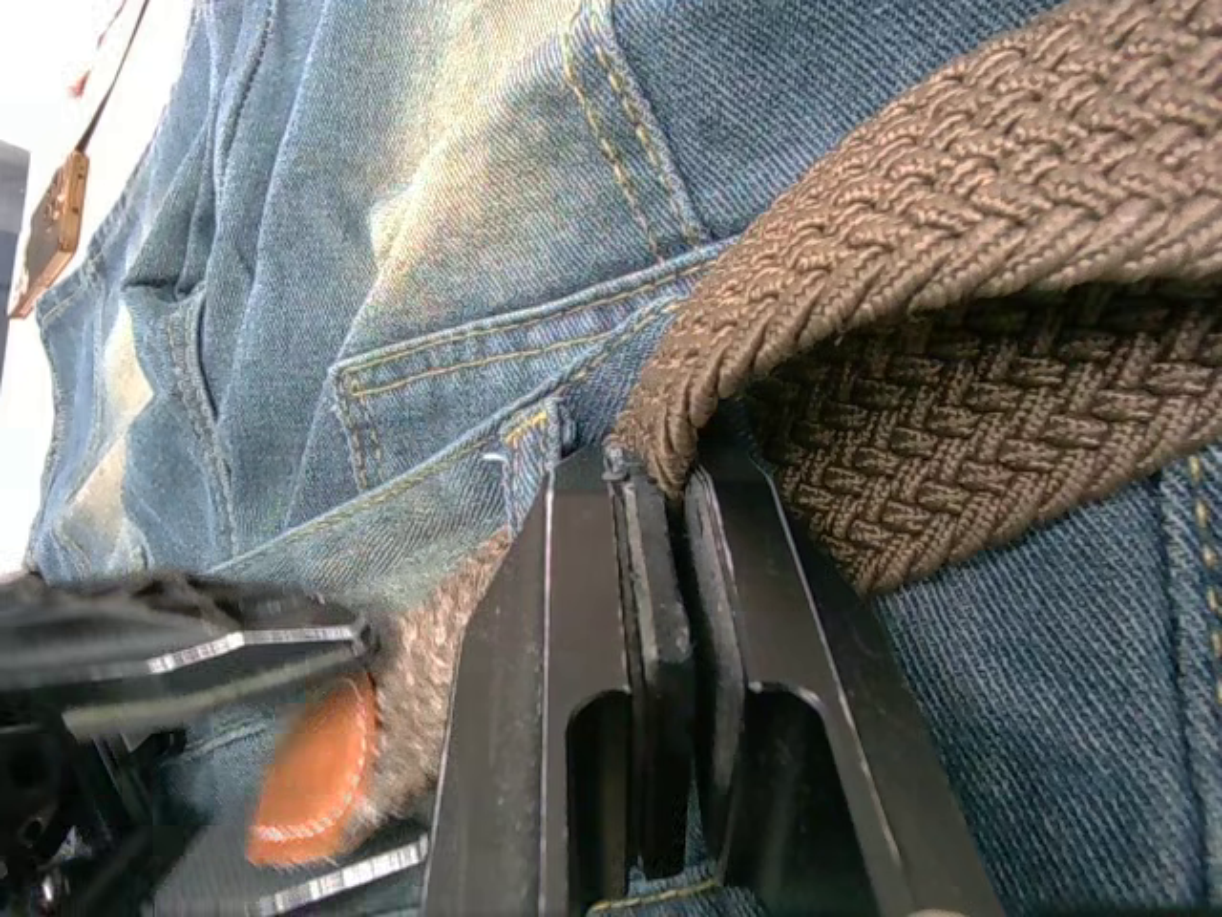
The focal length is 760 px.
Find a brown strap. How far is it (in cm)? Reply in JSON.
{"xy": [1051, 167], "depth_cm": 6.3}
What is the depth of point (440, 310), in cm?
13.6
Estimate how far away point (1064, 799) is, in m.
0.07
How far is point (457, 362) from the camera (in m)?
0.13
